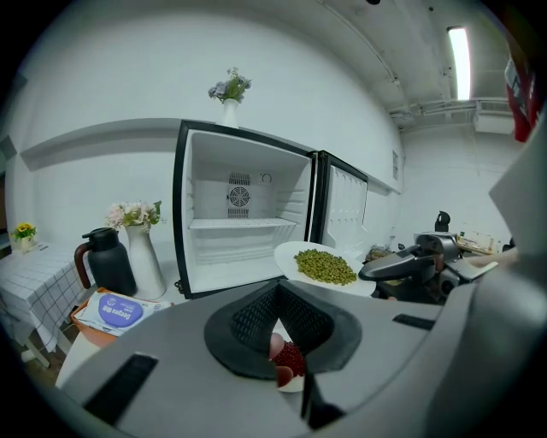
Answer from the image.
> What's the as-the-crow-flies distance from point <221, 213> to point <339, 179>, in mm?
489 mm.
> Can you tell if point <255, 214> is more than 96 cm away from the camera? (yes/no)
No.
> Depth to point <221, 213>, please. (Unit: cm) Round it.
50 cm.
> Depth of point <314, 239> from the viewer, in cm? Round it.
44 cm.
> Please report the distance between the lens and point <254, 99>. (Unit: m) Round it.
0.66 m.
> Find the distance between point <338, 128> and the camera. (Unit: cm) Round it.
102 cm.
